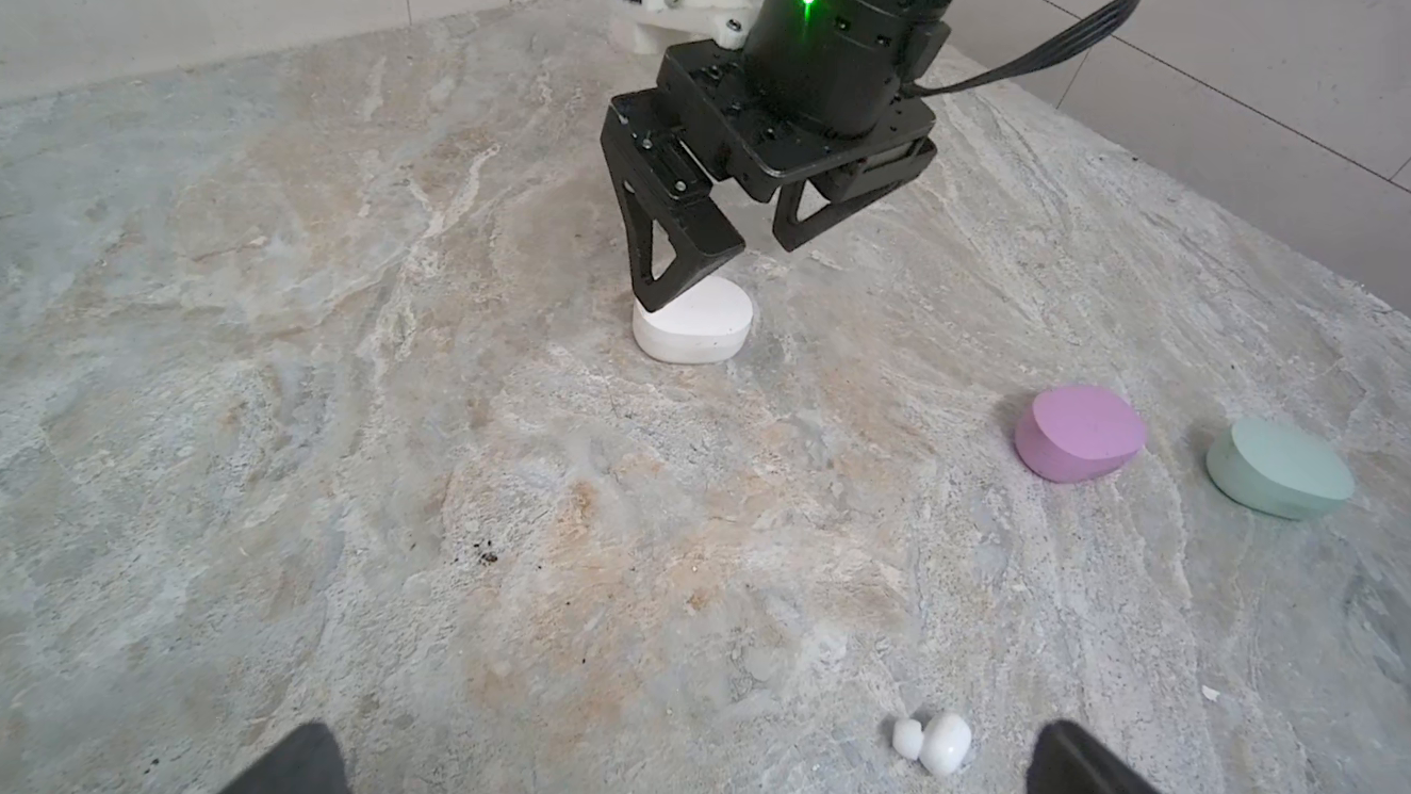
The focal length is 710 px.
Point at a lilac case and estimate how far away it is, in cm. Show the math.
Location: (1079, 432)
Opposite edges: (1015, 450), (1138, 414)
Apparent size = √((1138 − 1015)² + (450 − 414)²) = 128 px
Real size ≈ 6.5 cm
Depth = focal length × real size ÷ apparent size = 710 × 6.5 ÷ 128 = 36.1 cm
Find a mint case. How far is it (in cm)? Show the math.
Location: (1279, 469)
Opposite edges: (1264, 514), (1296, 427)
Apparent size = √((1296 − 1264)² + (514 − 427)²) = 93 px
Real size ≈ 4.8 cm
Depth = focal length × real size ÷ apparent size = 710 × 4.8 ÷ 93 = 36.6 cm
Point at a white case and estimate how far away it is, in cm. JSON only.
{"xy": [693, 322], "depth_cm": 35.0}
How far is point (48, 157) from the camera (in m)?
0.386
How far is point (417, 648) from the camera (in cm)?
25.5
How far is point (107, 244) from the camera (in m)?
0.353
